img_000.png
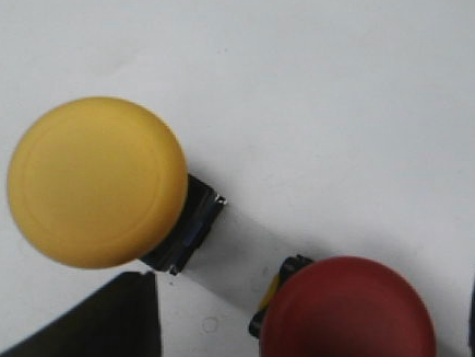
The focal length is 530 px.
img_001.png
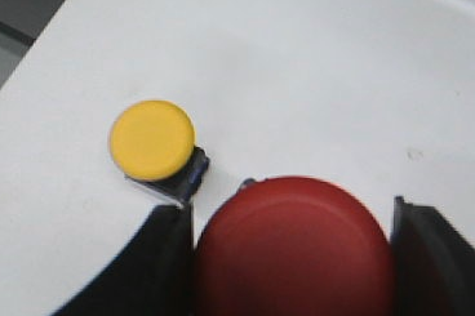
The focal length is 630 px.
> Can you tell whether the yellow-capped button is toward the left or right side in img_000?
Left.
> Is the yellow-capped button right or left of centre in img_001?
Left.
